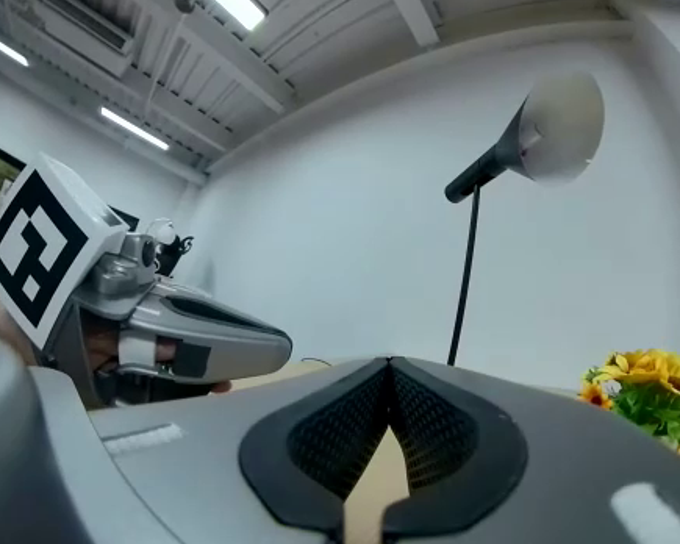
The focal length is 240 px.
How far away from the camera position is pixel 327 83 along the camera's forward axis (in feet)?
7.221

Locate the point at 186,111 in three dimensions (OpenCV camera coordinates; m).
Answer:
(-2.797, -2.643, 3.326)

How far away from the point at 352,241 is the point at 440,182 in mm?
568

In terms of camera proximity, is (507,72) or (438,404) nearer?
(438,404)

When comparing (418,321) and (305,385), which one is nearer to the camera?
(305,385)

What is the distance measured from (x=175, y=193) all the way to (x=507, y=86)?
646.7 cm

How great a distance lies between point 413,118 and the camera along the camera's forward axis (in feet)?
4.047

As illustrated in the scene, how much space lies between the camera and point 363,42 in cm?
160.2

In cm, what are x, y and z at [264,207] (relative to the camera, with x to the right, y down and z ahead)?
(-72.9, -60.4, 220.7)

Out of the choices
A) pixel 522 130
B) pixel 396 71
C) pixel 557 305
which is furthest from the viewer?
pixel 396 71

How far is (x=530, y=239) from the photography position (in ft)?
2.235

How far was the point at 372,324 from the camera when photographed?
108.6 centimetres

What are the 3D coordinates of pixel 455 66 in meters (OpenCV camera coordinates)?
(0.730, -1.395, 1.114)

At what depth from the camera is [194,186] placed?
5096 mm

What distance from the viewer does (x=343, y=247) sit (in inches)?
53.09

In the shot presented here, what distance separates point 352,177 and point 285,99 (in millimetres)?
1973

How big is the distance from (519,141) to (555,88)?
0.261ft

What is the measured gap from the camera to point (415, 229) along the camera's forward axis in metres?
1.047

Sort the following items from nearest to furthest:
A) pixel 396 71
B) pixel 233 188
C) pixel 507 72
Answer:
1. pixel 507 72
2. pixel 396 71
3. pixel 233 188

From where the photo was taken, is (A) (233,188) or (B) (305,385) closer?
(B) (305,385)

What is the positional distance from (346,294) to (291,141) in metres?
1.886

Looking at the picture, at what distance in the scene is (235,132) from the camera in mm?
3910

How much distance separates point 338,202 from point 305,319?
75.5 centimetres
